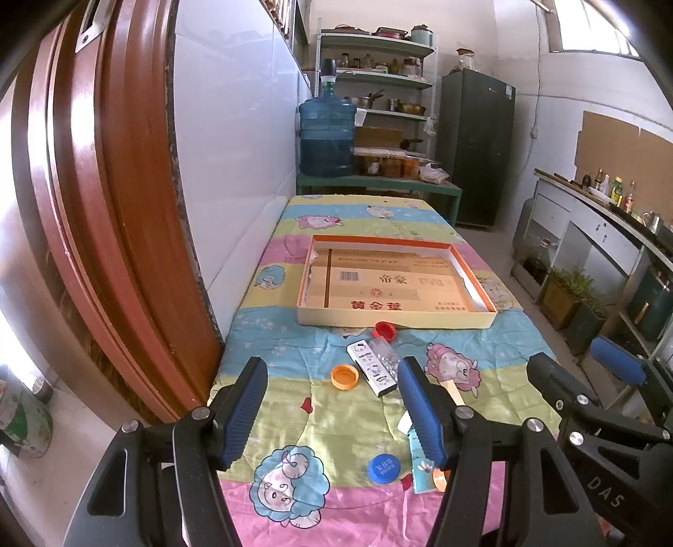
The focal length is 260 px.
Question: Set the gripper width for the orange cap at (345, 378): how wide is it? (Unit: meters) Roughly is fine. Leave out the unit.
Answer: 0.03

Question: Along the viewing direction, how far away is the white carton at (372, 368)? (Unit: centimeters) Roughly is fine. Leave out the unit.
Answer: 29

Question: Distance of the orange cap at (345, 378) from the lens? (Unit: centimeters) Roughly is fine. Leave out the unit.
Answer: 28

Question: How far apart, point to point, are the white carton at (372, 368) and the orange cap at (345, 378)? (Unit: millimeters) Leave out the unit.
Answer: 34

